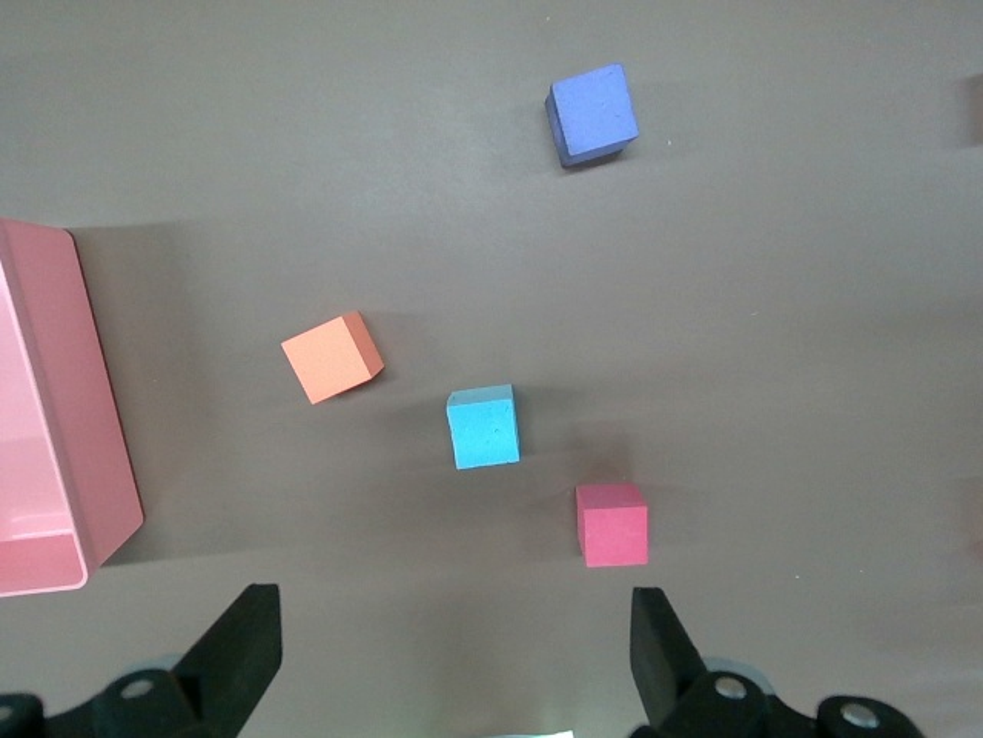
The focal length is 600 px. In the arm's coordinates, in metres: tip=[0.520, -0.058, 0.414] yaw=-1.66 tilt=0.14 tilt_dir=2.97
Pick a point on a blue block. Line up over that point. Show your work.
Blue block: at (479, 414)
Where the gripper would land: (490, 342)
Offset right in the picture ≈ -0.009 m
Offset up in the picture ≈ -0.052 m
Picture right, in the arm's axes = (cos(yaw), sin(yaw)) = (cos(-1.66), sin(-1.66)) = (-0.089, -0.996)
Picture up, in the arm's axes = (-sin(yaw), cos(yaw)) = (0.996, -0.089)
Move = offset right × picture right + offset up × picture up = -0.009 × (-0.089, -0.996) + (-0.052) × (0.996, -0.089) = (-0.051, 0.014) m
Target = tip + move = (0.520, -0.058) + (-0.051, 0.014) = (0.469, -0.044) m
Distance to move = √((-0.051)² + 0.014²) = 0.053 m
Lined up before the move (within 0.02 m)? 0.053 ≥ 0.02, so no
